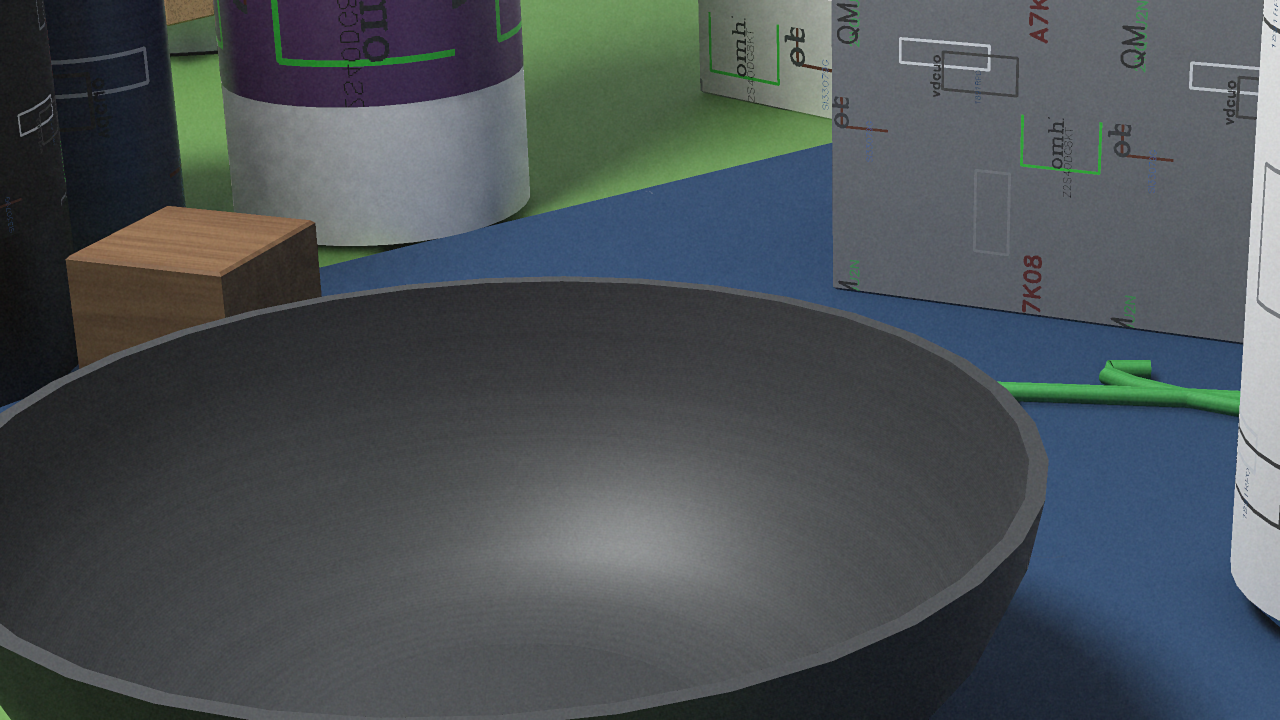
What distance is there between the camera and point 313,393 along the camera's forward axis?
45.6 cm

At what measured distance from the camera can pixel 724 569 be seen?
440 mm

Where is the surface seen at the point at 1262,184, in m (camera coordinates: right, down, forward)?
(0.108, -0.030, 0.415)

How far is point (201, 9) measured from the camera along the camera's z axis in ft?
2.90

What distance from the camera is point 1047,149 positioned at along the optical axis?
0.58 m

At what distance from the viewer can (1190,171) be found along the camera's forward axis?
56.7 cm

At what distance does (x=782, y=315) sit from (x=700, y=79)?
390 millimetres

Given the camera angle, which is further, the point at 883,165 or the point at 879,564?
the point at 883,165

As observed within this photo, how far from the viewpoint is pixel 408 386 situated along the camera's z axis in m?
0.46

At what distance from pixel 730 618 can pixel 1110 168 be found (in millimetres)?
197

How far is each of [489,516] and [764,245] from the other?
222mm

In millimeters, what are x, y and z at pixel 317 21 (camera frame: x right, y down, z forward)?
(-88, -92, 650)

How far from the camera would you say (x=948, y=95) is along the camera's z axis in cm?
59.0

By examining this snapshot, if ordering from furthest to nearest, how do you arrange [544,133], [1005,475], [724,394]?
[544,133], [724,394], [1005,475]

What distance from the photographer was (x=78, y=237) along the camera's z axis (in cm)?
65.9

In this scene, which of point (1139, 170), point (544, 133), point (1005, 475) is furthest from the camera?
point (544, 133)

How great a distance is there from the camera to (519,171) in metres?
0.70

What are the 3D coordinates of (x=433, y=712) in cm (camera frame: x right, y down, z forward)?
(-3.6, 6.1, 41.2)

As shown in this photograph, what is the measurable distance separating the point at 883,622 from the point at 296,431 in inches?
4.74

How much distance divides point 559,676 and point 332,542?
5.5 cm

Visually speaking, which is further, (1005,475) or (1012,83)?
(1012,83)

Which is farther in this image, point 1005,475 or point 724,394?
point 724,394
